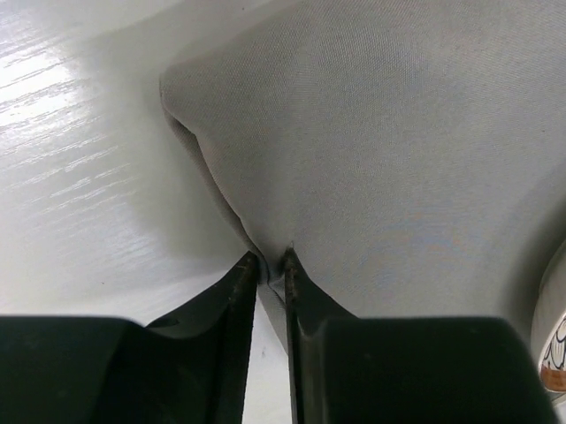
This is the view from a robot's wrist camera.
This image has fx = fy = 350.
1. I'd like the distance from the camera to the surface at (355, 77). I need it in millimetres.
120 millimetres
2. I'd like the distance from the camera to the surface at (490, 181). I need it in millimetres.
165 millimetres
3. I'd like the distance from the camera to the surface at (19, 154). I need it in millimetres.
102 millimetres
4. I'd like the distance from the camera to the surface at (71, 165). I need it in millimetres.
108 millimetres
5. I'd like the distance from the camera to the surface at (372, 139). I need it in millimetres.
135 millimetres
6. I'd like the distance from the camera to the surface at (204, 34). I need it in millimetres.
99 millimetres
